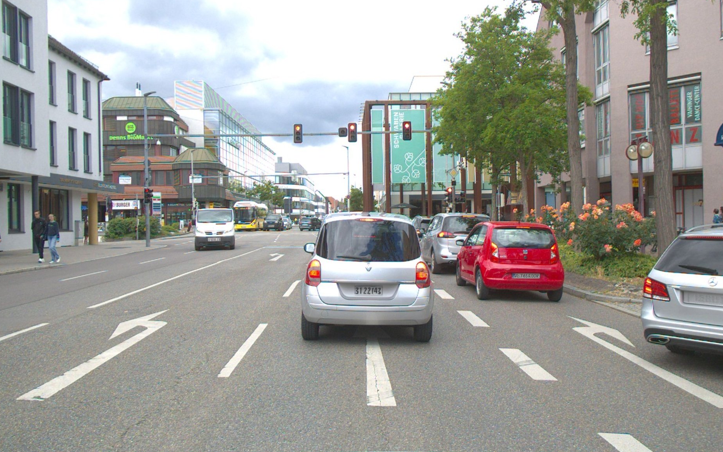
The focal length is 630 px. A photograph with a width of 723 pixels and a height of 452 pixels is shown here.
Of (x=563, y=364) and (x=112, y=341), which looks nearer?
(x=563, y=364)

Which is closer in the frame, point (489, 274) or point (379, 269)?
point (379, 269)

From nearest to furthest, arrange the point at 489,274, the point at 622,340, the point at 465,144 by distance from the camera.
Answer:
the point at 622,340
the point at 489,274
the point at 465,144

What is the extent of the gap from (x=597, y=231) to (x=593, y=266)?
3.03ft

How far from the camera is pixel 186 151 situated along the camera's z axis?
7412 centimetres

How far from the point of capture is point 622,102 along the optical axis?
30.3 meters

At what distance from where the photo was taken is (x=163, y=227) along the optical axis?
66.3 meters

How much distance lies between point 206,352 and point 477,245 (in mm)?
7179

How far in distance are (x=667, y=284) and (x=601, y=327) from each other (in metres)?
2.39

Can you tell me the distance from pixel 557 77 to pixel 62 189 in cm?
2730

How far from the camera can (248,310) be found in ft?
33.5

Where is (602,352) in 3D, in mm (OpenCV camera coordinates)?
(2816, 1409, 7341)

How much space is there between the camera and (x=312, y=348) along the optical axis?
295 inches

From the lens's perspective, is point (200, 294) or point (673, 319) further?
point (200, 294)

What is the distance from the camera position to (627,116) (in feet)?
98.7

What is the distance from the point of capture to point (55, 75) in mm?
35106

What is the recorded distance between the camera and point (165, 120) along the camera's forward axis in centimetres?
7922

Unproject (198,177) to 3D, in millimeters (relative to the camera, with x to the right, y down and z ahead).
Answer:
(-18829, -5358, 72896)

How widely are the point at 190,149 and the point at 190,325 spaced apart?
68433 millimetres

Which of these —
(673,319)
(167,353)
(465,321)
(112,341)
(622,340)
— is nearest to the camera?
(673,319)

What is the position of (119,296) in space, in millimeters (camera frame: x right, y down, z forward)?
(-4603, 1274, 12073)

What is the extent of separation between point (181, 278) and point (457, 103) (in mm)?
17031

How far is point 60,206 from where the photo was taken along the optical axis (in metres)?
35.9
